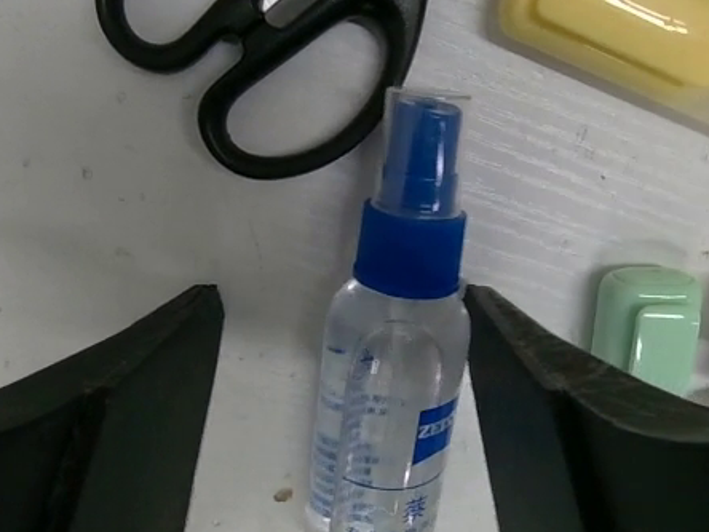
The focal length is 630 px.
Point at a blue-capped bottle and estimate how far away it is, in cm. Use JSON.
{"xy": [398, 325], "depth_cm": 12.8}
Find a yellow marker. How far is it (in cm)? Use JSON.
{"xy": [593, 5], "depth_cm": 12.0}
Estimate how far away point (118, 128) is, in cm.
13.9
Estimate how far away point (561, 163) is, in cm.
14.5
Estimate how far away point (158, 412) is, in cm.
10.5
